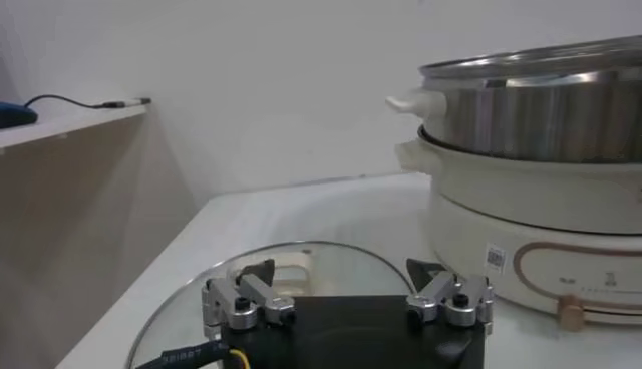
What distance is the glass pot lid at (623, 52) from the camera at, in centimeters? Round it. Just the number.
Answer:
20
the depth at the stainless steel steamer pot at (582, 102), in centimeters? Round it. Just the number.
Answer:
22
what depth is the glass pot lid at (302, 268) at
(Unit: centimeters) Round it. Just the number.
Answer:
31
